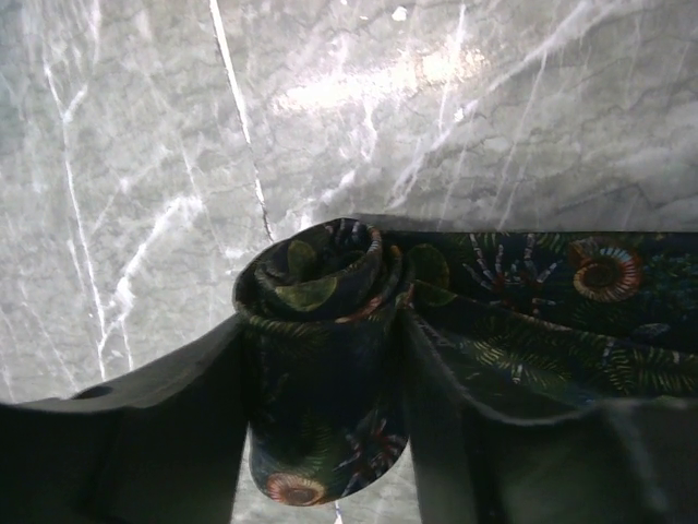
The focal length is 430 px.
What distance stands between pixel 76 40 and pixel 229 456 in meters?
0.193

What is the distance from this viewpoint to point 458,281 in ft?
0.485

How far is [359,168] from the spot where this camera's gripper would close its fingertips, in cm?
5.4

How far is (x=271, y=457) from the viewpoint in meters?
0.128

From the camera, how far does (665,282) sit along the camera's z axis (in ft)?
0.391

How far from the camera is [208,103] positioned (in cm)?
17.2

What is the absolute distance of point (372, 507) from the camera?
0.224 metres

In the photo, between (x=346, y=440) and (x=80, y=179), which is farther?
(x=80, y=179)

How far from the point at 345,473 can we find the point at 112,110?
0.609 feet

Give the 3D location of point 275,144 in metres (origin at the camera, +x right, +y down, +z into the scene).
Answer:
(-0.028, -0.047, 0.166)

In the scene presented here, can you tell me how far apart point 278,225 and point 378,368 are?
0.269 ft

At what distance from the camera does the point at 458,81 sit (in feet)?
0.428

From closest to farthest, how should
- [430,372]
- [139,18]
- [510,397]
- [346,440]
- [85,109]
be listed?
[510,397]
[430,372]
[346,440]
[139,18]
[85,109]

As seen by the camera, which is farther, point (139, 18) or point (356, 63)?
point (139, 18)

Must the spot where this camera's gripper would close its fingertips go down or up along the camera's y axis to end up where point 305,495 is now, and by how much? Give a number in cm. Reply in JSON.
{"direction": "down", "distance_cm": 5.3}

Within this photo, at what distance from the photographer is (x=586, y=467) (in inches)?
1.61

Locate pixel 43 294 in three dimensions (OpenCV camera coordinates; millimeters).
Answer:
(-207, 20, 287)

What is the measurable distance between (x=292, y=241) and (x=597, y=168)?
0.096m

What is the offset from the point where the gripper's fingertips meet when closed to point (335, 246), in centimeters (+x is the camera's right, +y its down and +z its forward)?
(0.2, -2.4, 0.1)

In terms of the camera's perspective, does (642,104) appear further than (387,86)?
No

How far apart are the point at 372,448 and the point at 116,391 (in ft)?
0.269

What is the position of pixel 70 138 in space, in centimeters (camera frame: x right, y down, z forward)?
(-14.2, -6.5, 21.6)

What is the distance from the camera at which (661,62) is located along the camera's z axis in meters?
0.109

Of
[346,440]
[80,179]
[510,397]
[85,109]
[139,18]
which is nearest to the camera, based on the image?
[510,397]

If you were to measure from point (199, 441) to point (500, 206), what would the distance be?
0.110m

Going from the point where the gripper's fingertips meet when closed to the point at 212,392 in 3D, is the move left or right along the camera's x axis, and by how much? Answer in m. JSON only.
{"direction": "left", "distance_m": 0.025}

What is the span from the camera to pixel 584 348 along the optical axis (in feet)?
0.431
